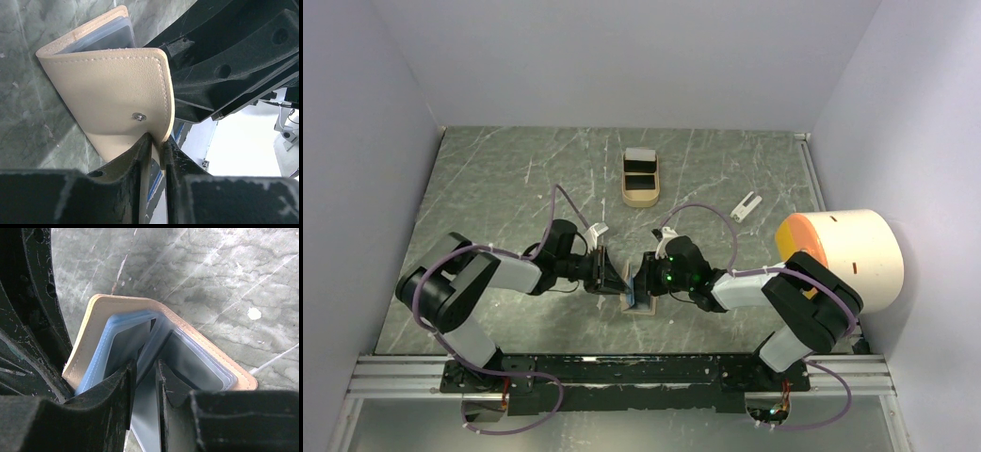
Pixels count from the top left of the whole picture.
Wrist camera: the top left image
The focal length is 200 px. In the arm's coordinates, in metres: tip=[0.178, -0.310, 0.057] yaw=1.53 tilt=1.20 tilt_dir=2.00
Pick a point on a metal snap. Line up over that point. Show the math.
Metal snap: pixel (139, 116)
Where the gripper would land: (98, 122)
Gap right in the image ≈ -0.018 m, ignoring height (the point only appears right of the landing spot because of the viewpoint)
Gap up in the image ≈ 0.023 m
Image right, in the arm's axes = (cos(yaw), sin(yaw)) = (cos(1.53), sin(1.53)) = (0.041, 0.999)
Image up, in the arm's axes = (-sin(yaw), cos(yaw)) = (-0.999, 0.041)
Move = gap right × image right + gap up × image up = -0.018 × (0.041, 0.999) + 0.023 × (-0.999, 0.041) = (-0.024, -0.017) m
Goal = tip + move = (0.178, -0.310) + (-0.024, -0.017) = (0.154, -0.327) m
Length of the move = √((-0.024)² + (-0.017)²) = 0.029 m
Lined up to begin with (within 0.02 m)? 0.029 ≥ 0.02, so no
